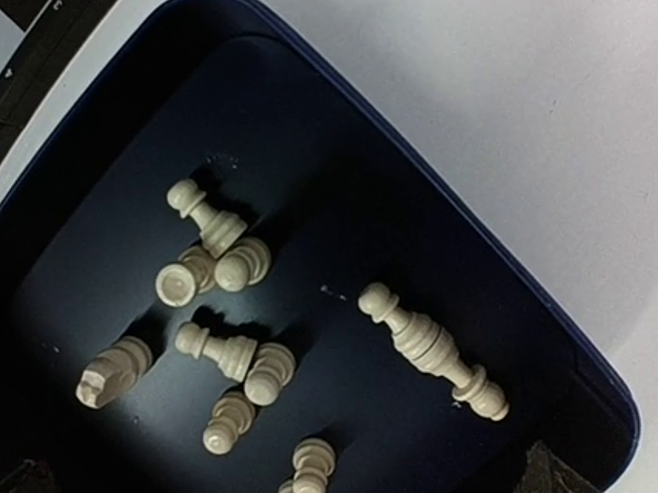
Next: the surface at column 47, row 168 or the surface at column 177, row 328, which is closer to the camera?

the surface at column 47, row 168

What's the camera's distance to the surface at column 341, row 310? Round it. Write numbers in words.

nineteen centimetres

distance from camera to the surface at column 372, row 182? Round it. Write numbers in words.

eighteen centimetres

Can you tell how far the surface at column 67, row 466 is from the camera? Round it. Write numbers in words.

eighteen centimetres

Need depth of the surface at column 124, row 193 from the camera. Round it. Write numbers in words.

eighteen centimetres

How far away from the viewer does the surface at column 194, row 433 sit? Round it. Write numbers in words.

twenty centimetres

